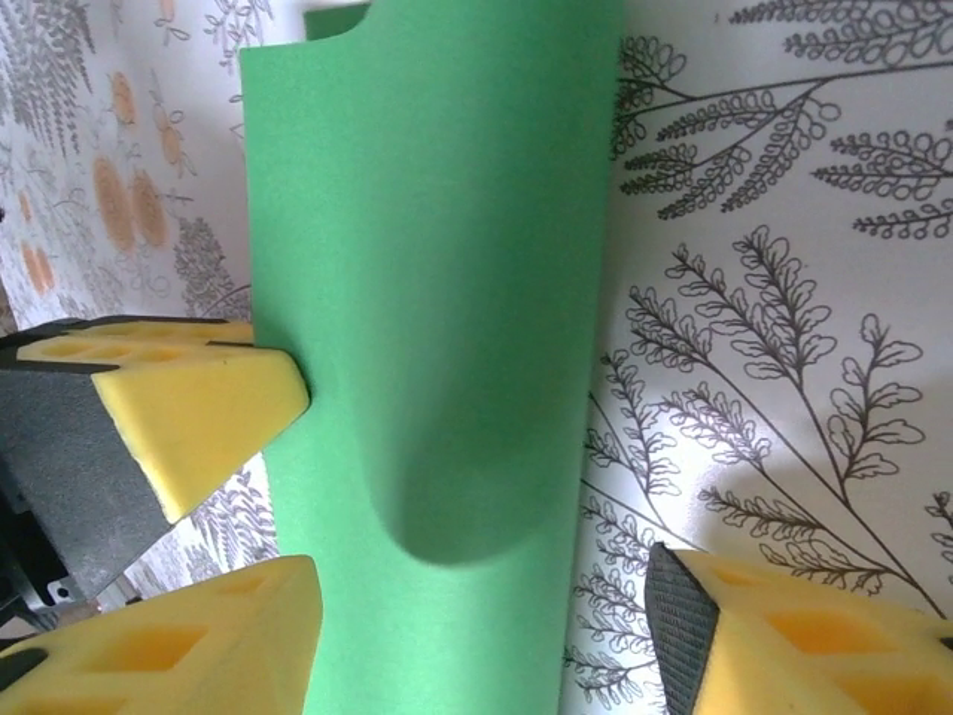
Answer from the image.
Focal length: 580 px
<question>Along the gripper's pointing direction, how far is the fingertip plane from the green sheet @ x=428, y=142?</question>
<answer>About 2.4 cm.</answer>
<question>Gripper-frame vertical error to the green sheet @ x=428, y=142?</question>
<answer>6.4 cm up.</answer>
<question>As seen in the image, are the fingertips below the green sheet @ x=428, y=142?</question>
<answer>Yes.</answer>
